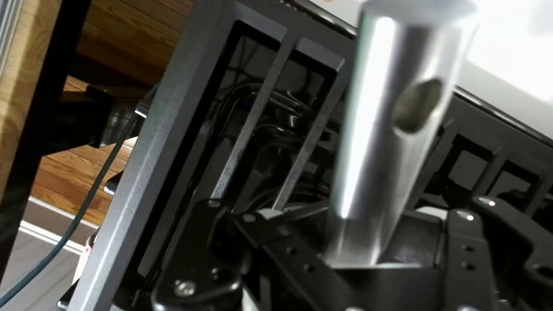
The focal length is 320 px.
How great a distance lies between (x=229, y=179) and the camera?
0.27 m

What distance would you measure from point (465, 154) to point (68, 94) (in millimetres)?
546

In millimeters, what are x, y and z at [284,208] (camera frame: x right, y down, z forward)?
(5, 48, 302)

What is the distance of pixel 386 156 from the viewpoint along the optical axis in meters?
0.09

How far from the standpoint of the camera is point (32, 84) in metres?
0.33

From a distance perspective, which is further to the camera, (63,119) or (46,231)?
(46,231)

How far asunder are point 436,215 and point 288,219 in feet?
0.19

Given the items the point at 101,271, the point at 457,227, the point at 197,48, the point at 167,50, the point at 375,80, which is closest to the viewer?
the point at 375,80

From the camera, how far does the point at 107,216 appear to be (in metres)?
0.27

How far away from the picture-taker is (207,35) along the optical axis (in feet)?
0.81

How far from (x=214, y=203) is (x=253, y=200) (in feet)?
0.69

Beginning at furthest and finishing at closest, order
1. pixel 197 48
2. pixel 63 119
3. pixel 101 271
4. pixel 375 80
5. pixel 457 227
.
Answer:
pixel 63 119
pixel 101 271
pixel 197 48
pixel 457 227
pixel 375 80

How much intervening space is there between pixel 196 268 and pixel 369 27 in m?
0.08

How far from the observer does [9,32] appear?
0.29 metres

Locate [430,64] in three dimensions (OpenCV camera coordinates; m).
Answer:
(0.034, -0.021, 0.071)

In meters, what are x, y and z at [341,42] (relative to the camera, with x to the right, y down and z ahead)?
(0.051, -0.093, 0.255)

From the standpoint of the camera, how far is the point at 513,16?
0.29m

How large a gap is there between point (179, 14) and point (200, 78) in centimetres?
105.8

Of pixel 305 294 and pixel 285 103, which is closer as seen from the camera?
pixel 305 294

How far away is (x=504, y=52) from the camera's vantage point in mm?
296

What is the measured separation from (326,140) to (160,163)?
15.8cm

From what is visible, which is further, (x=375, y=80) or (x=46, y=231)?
(x=46, y=231)

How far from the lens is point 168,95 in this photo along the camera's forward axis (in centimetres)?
25.3
